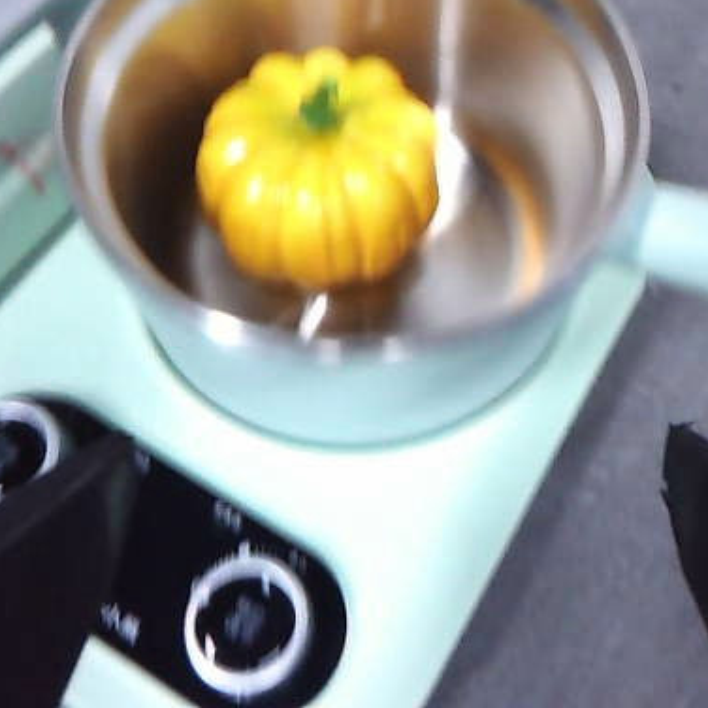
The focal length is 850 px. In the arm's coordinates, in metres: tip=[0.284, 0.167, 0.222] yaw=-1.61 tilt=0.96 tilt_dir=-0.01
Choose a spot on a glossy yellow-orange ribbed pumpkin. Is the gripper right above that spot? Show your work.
Glossy yellow-orange ribbed pumpkin: pixel (319, 168)
Where the gripper would land: (412, 635)
Error right in the picture ~ -0.028 m
Error up in the picture ~ 0.120 m
Picture right, in the arm's axes = (cos(yaw), sin(yaw)) = (cos(-1.61), sin(-1.61)) = (-0.039, -0.999)
Picture up, in the arm's axes = (-sin(yaw), cos(yaw)) = (0.999, -0.039)
Move = error right * picture right + error up * picture up = -0.028 * (-0.039, -0.999) + 0.120 * (0.999, -0.039) = (0.121, 0.023) m
Goal = tip + move = (0.284, 0.167) + (0.121, 0.023) = (0.405, 0.190) m
Length of the move = sqrt(0.121**2 + 0.023**2) = 0.123 m
Lined up (within 0.02 m)? 0.123 >= 0.02, so no
